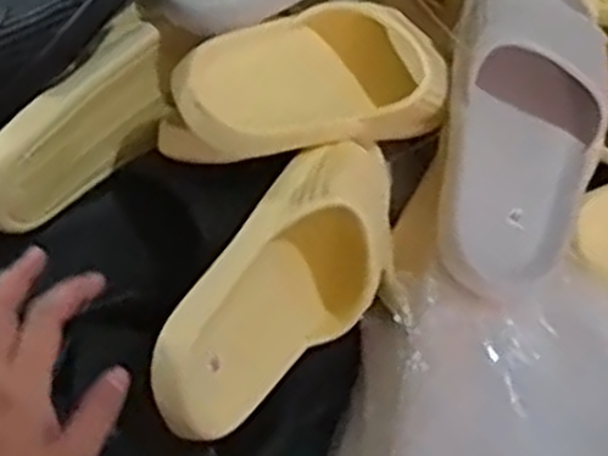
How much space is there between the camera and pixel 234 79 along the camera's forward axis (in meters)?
0.563

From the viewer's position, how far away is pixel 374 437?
0.571m

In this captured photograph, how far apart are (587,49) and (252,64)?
0.760 ft

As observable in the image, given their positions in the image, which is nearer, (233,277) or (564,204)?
(233,277)

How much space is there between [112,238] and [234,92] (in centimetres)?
13.3

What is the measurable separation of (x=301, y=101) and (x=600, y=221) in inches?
9.34

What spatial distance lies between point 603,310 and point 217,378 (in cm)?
27.5

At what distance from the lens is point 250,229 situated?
55.8 cm

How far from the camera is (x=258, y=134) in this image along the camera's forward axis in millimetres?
563

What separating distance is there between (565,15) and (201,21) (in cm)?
24.6

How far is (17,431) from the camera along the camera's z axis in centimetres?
41.4

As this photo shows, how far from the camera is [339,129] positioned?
0.598m

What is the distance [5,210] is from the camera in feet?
1.824

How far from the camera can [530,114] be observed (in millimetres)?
620

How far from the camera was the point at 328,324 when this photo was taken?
1.992ft

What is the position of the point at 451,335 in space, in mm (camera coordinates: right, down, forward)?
(89, 65, 589)

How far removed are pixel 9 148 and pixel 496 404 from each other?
0.332m

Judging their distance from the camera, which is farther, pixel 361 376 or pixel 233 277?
pixel 361 376

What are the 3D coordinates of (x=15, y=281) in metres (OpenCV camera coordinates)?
(-0.151, 0.028, 0.471)

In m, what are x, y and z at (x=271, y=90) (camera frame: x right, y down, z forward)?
(-0.021, -0.087, 0.578)
